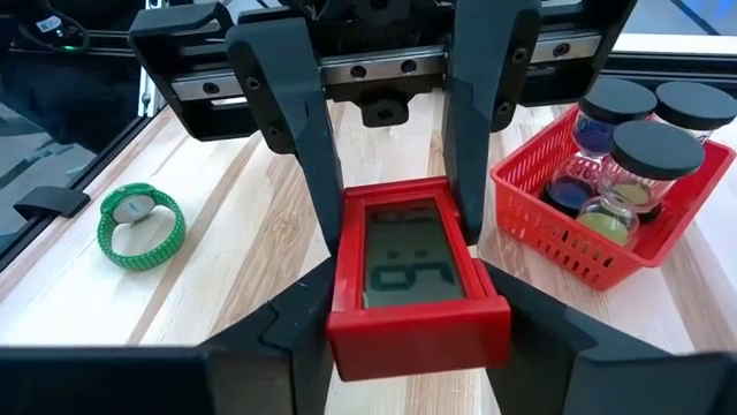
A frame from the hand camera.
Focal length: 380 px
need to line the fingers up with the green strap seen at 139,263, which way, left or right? Pretty sure it's left.
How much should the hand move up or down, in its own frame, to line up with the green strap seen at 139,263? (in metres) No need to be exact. It's 0.08 m down.
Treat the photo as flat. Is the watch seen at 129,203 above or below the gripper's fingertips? In the photo, the watch seen at 129,203 is above the gripper's fingertips.
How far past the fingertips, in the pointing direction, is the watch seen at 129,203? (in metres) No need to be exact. Around 0.19 m forward.
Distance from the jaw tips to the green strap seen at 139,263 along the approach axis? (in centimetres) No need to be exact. 15 cm in the pointing direction.
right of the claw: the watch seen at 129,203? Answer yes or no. No.
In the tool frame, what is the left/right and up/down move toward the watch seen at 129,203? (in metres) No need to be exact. Move the gripper 0.20 m left and 0.05 m down.
